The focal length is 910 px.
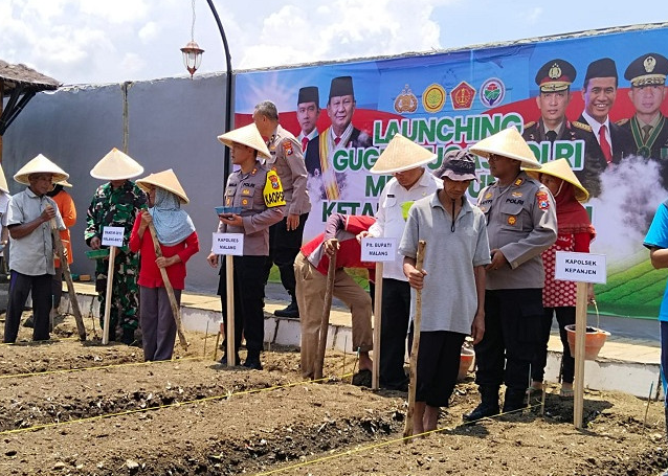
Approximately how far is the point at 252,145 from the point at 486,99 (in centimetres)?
261

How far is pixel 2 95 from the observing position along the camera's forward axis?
38.2 feet

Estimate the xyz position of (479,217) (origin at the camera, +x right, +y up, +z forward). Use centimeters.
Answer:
(76, 11, 476)

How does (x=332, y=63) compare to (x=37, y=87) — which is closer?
(x=332, y=63)

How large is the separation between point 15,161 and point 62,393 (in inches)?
317

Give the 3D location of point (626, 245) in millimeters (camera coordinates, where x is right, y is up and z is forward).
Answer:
(2328, -58, 7202)

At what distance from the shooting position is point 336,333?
743 cm

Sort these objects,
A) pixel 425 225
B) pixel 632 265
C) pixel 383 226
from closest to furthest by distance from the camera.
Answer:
pixel 425 225 < pixel 383 226 < pixel 632 265

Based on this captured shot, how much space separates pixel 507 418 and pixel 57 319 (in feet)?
18.8

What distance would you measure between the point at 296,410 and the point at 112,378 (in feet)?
4.74

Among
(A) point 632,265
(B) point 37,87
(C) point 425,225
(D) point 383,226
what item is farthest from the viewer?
(B) point 37,87

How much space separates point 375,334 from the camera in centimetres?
573

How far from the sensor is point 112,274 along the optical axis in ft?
24.9

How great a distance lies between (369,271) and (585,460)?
93.6 inches

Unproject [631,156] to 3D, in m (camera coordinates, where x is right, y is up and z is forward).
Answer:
(2.36, 0.65, 7.17)

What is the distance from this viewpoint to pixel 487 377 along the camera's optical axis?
5.31m

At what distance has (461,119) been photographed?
8162 mm

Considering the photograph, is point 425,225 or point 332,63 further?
point 332,63

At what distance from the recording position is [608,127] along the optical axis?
7.30m

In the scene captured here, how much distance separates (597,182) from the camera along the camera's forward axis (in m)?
7.36

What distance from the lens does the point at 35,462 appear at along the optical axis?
403 cm

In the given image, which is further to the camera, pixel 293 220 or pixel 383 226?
pixel 293 220

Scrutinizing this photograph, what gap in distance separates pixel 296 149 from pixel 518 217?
269cm
